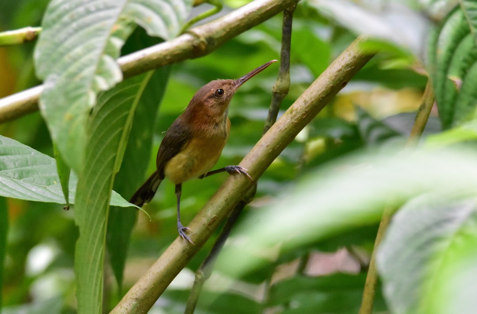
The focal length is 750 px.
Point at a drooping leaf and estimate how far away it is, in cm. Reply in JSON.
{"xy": [134, 158], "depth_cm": 39.1}
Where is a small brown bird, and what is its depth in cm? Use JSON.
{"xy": [195, 142], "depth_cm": 49.7}
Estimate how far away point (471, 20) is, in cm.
26.3
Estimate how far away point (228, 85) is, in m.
0.501
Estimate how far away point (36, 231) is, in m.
0.592
